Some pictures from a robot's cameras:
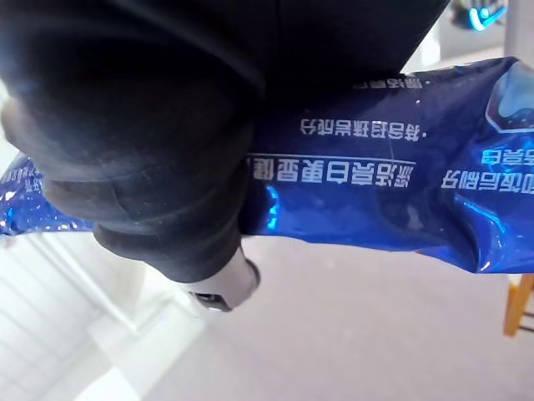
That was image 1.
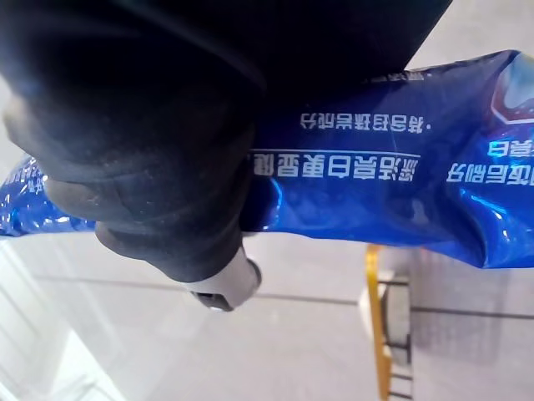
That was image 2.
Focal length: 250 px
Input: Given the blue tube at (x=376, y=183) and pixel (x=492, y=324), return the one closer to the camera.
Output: the blue tube at (x=376, y=183)
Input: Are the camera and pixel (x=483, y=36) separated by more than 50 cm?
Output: no
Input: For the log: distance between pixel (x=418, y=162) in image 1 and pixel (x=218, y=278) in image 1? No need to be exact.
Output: 8 cm
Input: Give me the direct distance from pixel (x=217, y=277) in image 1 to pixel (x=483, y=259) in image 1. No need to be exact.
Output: 10 cm
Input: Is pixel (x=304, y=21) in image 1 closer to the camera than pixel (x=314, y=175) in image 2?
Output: yes
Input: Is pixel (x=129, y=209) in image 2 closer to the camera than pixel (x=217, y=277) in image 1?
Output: yes
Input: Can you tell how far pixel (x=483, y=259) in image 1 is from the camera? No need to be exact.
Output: 9 cm
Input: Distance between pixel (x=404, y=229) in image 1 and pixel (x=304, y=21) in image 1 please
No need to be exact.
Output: 7 cm
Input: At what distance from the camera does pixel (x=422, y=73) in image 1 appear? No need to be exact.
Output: 9 cm
